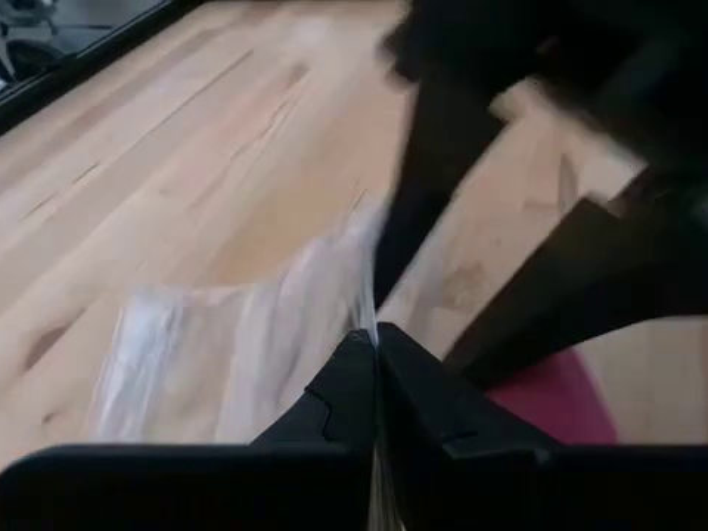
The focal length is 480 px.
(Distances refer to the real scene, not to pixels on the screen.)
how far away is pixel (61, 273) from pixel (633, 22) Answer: 27.0 centimetres.
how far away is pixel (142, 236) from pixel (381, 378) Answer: 22.0 centimetres.
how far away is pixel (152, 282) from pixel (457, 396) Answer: 20.2 centimetres.
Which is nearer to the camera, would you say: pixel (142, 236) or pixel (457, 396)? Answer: Pixel (457, 396).
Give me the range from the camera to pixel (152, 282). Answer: 23.7 centimetres.
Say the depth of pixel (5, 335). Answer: 22.4 centimetres.
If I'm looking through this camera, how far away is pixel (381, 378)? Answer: 8.7 centimetres.
